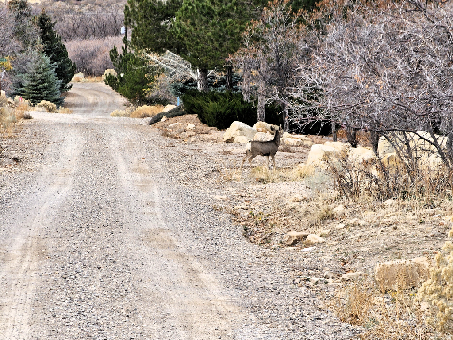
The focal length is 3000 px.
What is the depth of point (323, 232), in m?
37.944
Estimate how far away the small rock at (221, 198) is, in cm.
5600.0
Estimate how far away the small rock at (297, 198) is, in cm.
5100.0
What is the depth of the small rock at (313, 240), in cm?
3680.0
